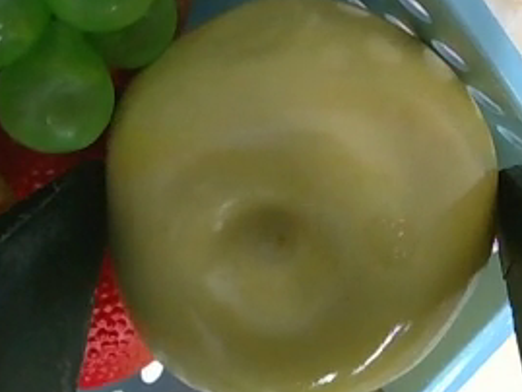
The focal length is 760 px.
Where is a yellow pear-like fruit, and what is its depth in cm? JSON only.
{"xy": [303, 160], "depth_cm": 11.2}
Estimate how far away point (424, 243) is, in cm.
11.6
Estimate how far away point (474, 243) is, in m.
0.13
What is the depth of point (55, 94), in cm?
11.8
